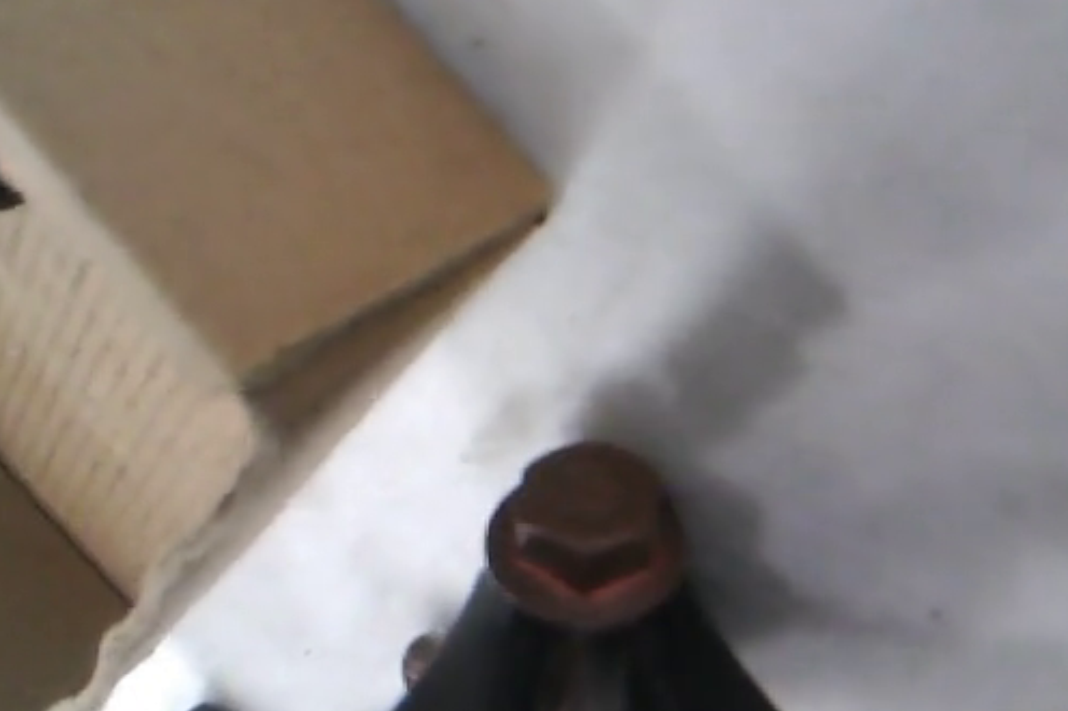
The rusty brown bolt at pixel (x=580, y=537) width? Around 1.9 cm.
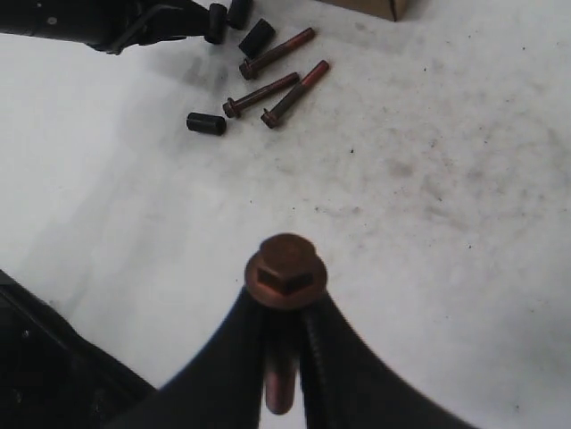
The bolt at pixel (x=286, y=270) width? Around 1.9 cm.
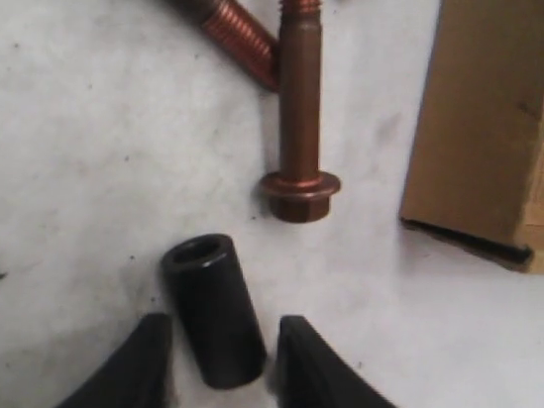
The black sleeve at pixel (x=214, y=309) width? Around 1.7 cm.
